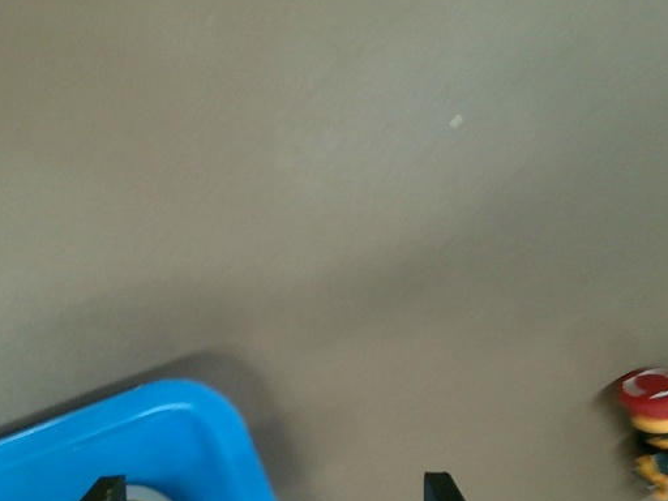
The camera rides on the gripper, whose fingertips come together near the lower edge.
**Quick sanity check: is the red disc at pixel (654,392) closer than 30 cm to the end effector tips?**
yes

